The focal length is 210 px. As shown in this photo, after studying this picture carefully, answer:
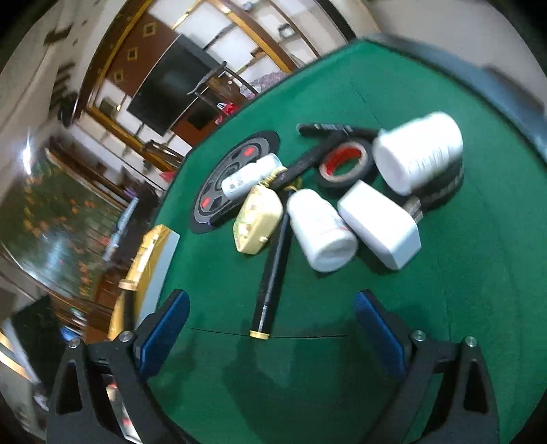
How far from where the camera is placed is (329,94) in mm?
303

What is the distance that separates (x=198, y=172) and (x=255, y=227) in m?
0.444

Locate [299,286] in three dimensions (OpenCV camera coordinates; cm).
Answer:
(2.2, 4.5, 16.2)

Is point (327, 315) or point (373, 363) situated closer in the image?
point (373, 363)

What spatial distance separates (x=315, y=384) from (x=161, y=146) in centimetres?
198.6

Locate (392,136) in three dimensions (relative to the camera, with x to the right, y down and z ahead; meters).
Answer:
(0.067, -0.052, 0.094)

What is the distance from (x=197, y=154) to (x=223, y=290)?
637 mm

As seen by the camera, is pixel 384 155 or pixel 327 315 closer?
pixel 384 155

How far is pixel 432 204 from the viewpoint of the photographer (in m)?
0.108

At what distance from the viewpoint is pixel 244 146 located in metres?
0.404

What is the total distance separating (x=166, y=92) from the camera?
178.9 cm

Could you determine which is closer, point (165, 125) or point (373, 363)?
point (373, 363)

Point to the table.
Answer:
(479, 273)

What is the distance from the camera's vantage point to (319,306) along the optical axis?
0.142 m

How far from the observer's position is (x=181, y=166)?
2.558ft

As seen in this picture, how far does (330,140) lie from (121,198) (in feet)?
12.510

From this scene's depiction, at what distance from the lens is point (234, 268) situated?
227 mm

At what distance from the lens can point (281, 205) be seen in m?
0.188

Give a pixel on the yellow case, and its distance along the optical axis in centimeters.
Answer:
(258, 220), 18.4 centimeters
